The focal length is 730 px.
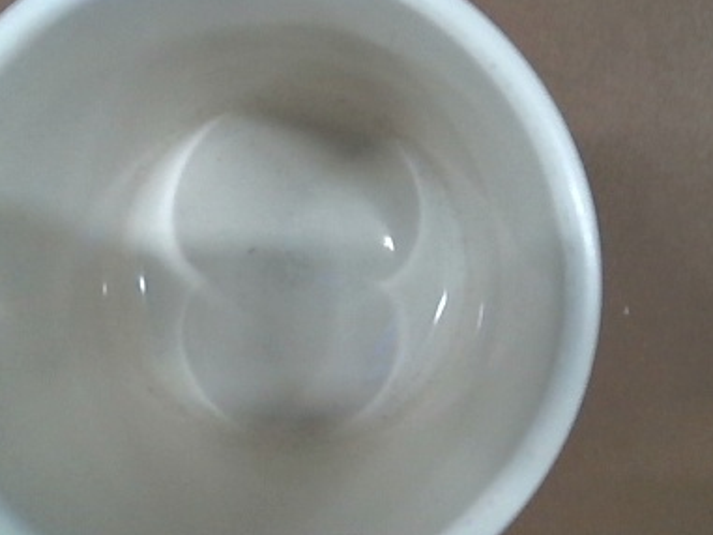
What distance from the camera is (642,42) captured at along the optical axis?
186mm

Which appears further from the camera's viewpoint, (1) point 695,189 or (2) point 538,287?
(1) point 695,189

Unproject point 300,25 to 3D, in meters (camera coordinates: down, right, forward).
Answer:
(-0.040, -0.009, 0.119)

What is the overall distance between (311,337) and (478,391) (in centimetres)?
6.3

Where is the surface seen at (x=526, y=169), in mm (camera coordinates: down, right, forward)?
(-14, 24, 101)

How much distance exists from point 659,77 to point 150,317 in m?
0.14

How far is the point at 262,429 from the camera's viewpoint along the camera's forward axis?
0.17 m

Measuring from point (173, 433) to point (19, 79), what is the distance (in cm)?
8.2

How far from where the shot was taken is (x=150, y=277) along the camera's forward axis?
0.564ft

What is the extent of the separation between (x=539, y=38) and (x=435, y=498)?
0.429 feet

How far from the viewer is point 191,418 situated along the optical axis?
0.17 m

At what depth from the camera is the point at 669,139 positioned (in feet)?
0.62

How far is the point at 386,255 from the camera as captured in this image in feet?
0.58

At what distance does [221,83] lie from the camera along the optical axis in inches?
5.78

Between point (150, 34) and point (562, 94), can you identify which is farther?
point (562, 94)

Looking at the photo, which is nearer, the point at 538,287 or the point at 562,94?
the point at 538,287

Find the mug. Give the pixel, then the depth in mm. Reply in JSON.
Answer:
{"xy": [242, 279], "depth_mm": 179}

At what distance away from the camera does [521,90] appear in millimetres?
93
